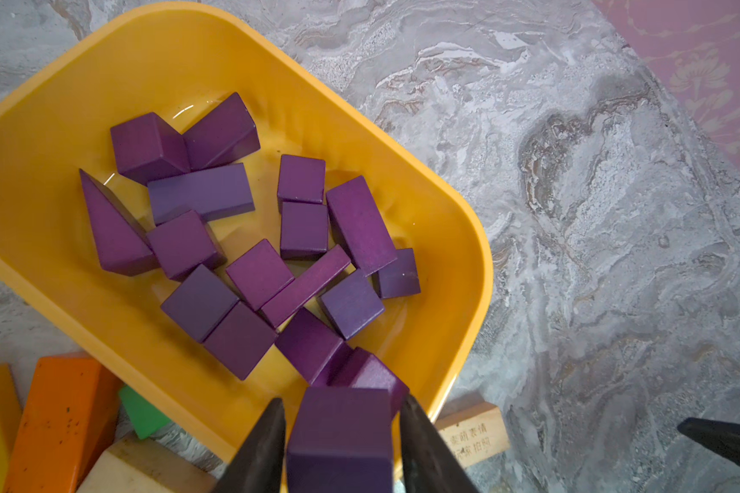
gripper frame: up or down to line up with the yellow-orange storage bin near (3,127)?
up
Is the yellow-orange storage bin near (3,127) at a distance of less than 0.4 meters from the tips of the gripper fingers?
yes
